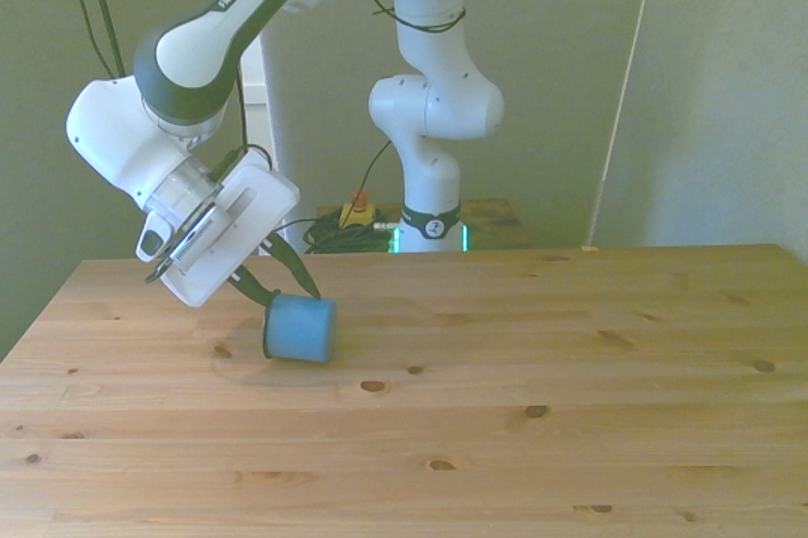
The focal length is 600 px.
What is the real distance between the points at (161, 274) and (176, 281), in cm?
2.0
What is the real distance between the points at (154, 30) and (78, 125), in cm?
13.6
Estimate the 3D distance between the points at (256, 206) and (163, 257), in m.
0.13
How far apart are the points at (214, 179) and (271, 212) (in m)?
0.08
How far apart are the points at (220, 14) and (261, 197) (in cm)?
19.1
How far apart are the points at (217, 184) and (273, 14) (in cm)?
19.3
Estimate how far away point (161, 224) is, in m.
0.68
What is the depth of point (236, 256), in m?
0.71
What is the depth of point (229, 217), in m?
0.69
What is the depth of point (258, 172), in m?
0.67
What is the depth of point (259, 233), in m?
0.69
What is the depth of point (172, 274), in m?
0.72
